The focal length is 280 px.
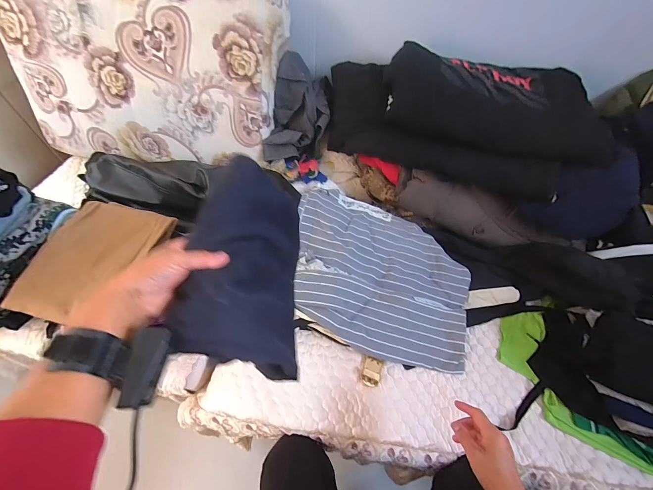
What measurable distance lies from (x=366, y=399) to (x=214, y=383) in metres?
0.326

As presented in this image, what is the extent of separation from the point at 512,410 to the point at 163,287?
0.704m

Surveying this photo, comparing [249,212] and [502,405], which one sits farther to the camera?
[502,405]

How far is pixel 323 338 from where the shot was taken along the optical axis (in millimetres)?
650

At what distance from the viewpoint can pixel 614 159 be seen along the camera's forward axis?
0.614 m

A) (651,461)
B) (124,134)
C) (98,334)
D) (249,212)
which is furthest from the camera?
(124,134)

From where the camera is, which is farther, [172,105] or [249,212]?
[172,105]

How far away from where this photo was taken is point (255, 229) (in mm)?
391

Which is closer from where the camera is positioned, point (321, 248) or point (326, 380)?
point (326, 380)

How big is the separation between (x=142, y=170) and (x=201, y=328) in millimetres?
661

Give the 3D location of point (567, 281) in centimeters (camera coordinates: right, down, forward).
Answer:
(57.5, 8.8, 66.9)

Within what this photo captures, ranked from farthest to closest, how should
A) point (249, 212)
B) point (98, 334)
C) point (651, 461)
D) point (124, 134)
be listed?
point (124, 134) → point (651, 461) → point (249, 212) → point (98, 334)

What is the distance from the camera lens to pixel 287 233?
47.3 cm

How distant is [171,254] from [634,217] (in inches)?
35.64

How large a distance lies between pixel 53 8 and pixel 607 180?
133.4 cm

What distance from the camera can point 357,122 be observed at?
0.744 metres

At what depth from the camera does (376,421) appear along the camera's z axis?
0.565 m

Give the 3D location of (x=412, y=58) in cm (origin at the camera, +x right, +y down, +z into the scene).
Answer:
(21.0, -45.6, 68.5)

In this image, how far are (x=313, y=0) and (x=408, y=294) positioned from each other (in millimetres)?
862

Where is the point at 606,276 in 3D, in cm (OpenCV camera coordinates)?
(62.9, 7.2, 62.9)

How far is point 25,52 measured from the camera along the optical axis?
2.332ft

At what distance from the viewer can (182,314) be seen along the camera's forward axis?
28.9cm

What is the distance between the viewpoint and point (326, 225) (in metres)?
0.720
